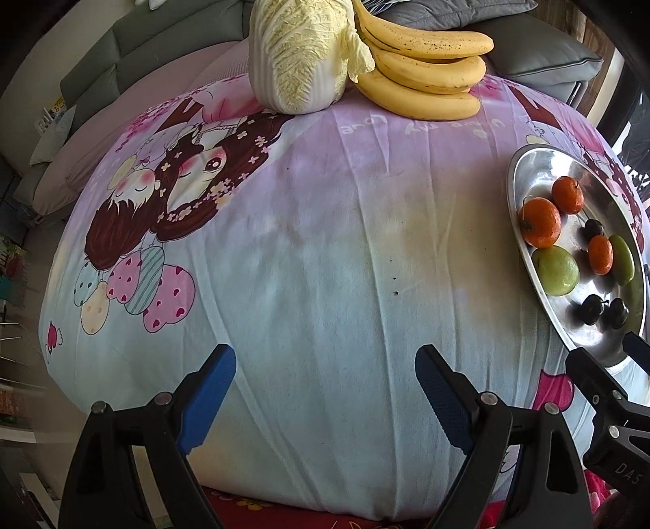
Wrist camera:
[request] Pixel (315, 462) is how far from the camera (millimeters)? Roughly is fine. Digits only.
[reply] 142
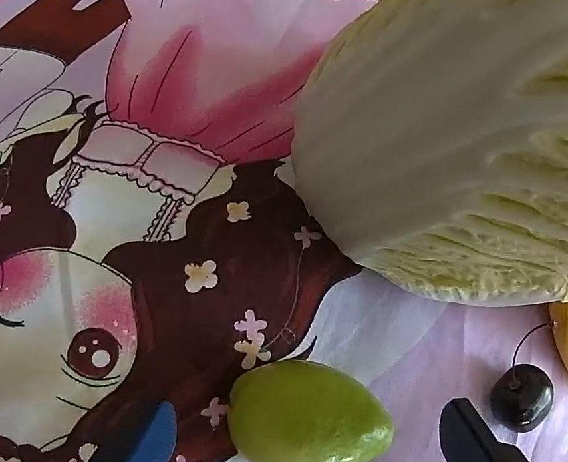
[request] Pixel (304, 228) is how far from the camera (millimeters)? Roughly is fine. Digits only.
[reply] 172
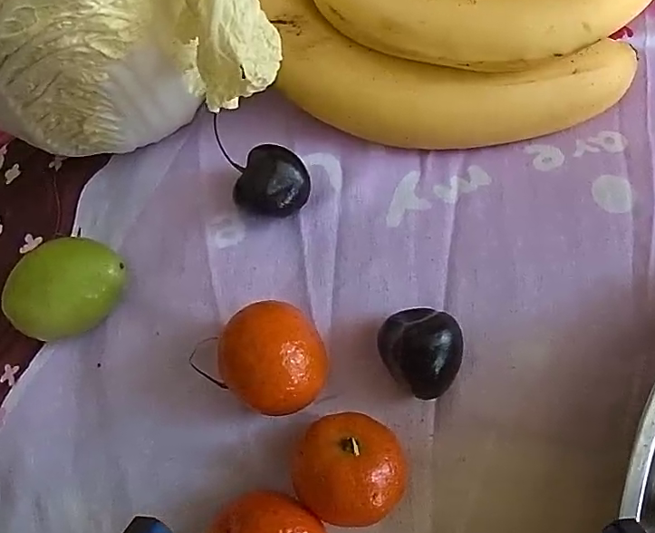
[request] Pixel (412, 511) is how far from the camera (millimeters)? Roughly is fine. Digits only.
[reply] 162
